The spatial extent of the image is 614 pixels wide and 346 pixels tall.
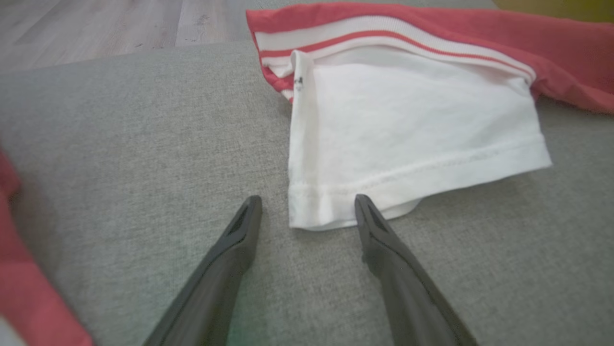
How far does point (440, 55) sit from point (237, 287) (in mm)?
144

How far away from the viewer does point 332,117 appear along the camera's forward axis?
119mm

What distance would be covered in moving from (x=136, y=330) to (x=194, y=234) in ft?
0.119

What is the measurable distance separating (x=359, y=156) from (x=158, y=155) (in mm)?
102

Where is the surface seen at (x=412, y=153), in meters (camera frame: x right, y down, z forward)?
(0.049, -0.014, 0.108)

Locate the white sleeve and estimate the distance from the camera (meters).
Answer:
[407, 144], 0.110 meters

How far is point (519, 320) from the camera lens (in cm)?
8.3

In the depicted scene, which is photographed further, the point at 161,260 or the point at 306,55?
the point at 306,55

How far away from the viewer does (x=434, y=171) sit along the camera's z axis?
0.103 meters

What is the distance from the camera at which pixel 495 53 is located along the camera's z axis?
0.118m

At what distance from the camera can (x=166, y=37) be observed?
996mm

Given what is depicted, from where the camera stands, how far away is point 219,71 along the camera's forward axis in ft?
0.572

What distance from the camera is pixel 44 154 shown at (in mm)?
117

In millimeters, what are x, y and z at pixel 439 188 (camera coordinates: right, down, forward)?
(57, 2, 101)

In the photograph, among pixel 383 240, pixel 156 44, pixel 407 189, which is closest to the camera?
pixel 383 240

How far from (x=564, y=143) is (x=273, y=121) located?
183mm

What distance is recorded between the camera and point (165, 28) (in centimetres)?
104.9

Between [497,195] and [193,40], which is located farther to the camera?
[193,40]
